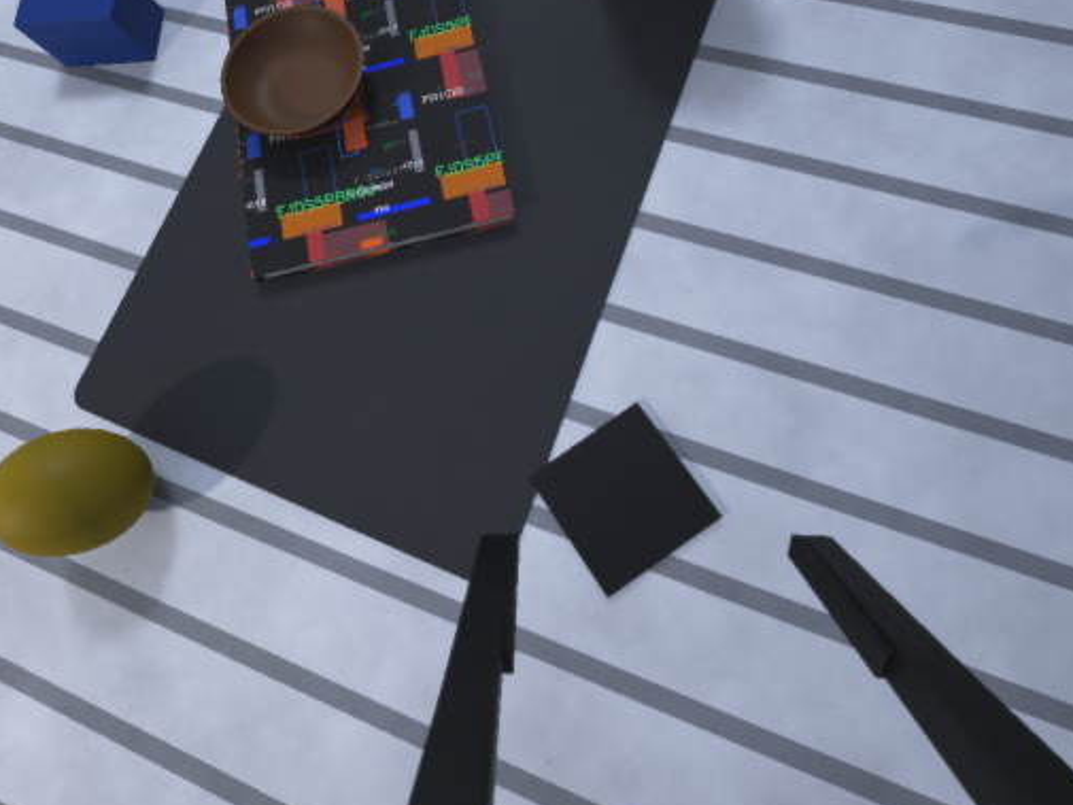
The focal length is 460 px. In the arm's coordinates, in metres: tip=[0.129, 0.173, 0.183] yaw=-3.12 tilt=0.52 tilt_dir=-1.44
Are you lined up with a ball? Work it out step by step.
Ball: at (66, 491)
Spot straight below the gripper: (610, 497)
Gap right in the image ≈ -0.225 m
Gap up in the image ≈ 0.007 m
Image right, in the arm's axes = (cos(yaw), sin(yaw)) = (cos(-3.12), sin(-3.12)) = (-1.000, -0.022)
Image up, in the arm's axes = (-sin(yaw), cos(yaw)) = (0.022, -1.000)
Move = gap right · image right + gap up · image up = -0.225 · (-1.000, -0.022) + 0.007 · (0.022, -1.000) = (0.225, -0.002) m
New position = tip + move = (0.129, 0.173) + (0.225, -0.002) = (0.354, 0.171) m
Length of the move = √(0.225² + (-0.002)²) = 0.225 m
Lined up (within 0.02 m)? 0.225 ≥ 0.02, so no
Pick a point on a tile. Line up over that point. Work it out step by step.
Tile: at (623, 500)
Spot straight below the gripper: (610, 497)
Gap right in the image ≈ 0.006 m
Gap up in the image ≈ -0.001 m
Image right, in the arm's axes = (cos(yaw), sin(yaw)) = (cos(-3.12), sin(-3.12)) = (-1.000, -0.022)
Image up, in the arm's axes = (-sin(yaw), cos(yaw)) = (0.022, -1.000)
Move = gap right · image right + gap up · image up = 0.006 · (-1.000, -0.022) + (-0.001) · (0.022, -1.000) = (-0.006, 0.001) m
New position = tip + move = (0.129, 0.173) + (-0.006, 0.001) = (0.123, 0.174) m
Length of the move = √((-0.006)² + 0.001²) = 0.006 m
Lined up before the move (within 0.02 m)? 0.006 < 0.02, so yes
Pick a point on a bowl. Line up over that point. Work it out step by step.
Bowl: at (292, 71)
Spot straight below the gripper: (610, 497)
Gap right in the image ≈ -0.171 m
Gap up in the image ≈ 0.236 m
Image right, in the arm's axes = (cos(yaw), sin(yaw)) = (cos(-3.12), sin(-3.12)) = (-1.000, -0.022)
Image up, in the arm's axes = (-sin(yaw), cos(yaw)) = (0.022, -1.000)
Move = gap right · image right + gap up · image up = -0.171 · (-1.000, -0.022) + 0.236 · (0.022, -1.000) = (0.176, -0.232) m
New position = tip + move = (0.129, 0.173) + (0.176, -0.232) = (0.305, -0.059) m
Length of the move = √(0.176² + (-0.232)²) = 0.291 m
Lined up before the move (within 0.02 m)? 0.291 ≥ 0.02, so no
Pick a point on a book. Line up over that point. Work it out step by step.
Book: at (400, 117)
Spot straight below the gripper: (610, 497)
Gap right in the image ≈ -0.108 m
Gap up in the image ≈ 0.203 m
Image right, in the arm's axes = (cos(yaw), sin(yaw)) = (cos(-3.12), sin(-3.12)) = (-1.000, -0.022)
Image up, in the arm's axes = (-sin(yaw), cos(yaw)) = (0.022, -1.000)
Move = gap right · image right + gap up · image up = -0.108 · (-1.000, -0.022) + 0.203 · (0.022, -1.000) = (0.112, -0.201) m
New position = tip + move = (0.129, 0.173) + (0.112, -0.201) = (0.241, -0.028) m
Length of the move = √(0.112² + (-0.201)²) = 0.230 m
Lined up before the move (within 0.02 m)? 0.230 ≥ 0.02, so no
